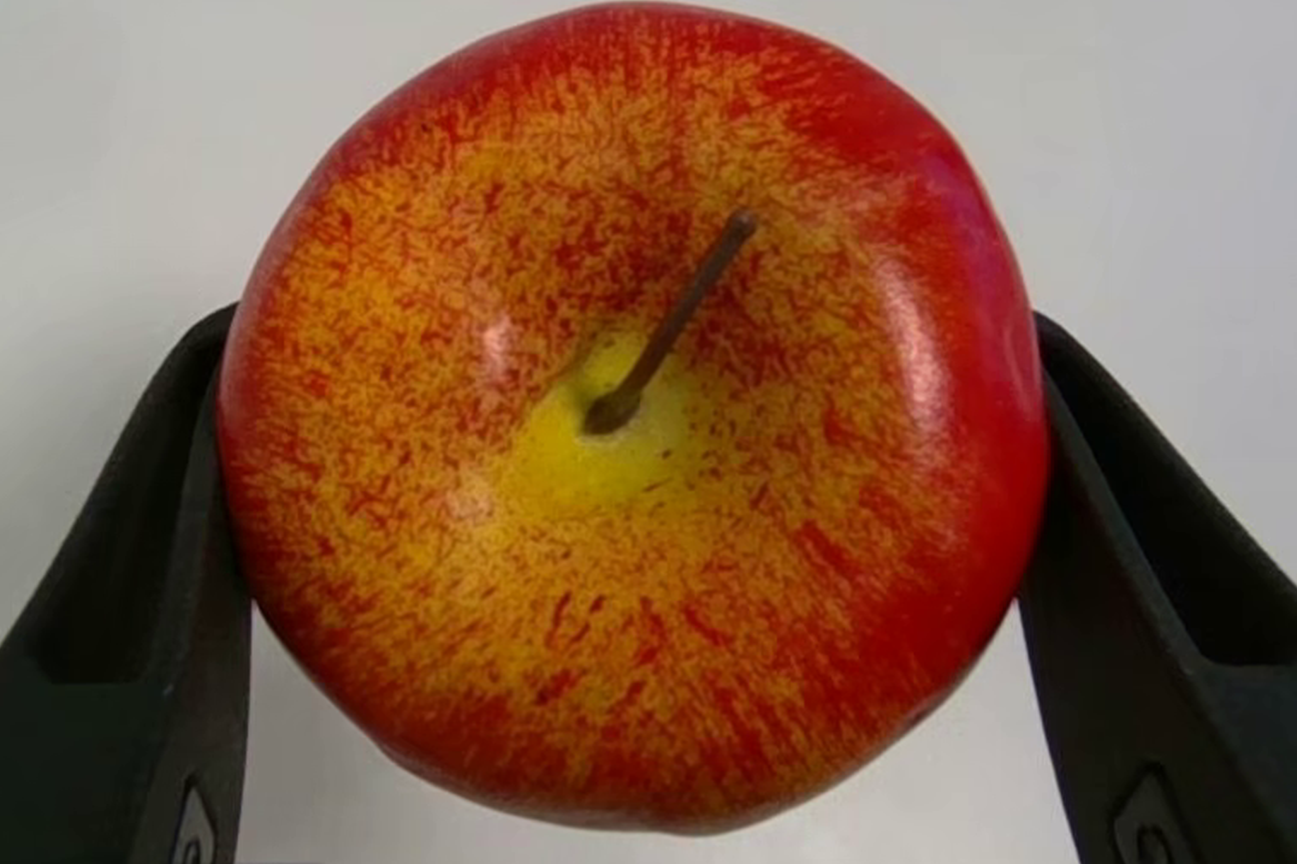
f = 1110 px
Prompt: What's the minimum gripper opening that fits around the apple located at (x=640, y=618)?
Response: ~6.7 cm

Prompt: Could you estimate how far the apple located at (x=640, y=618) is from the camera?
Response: ~8.3 cm

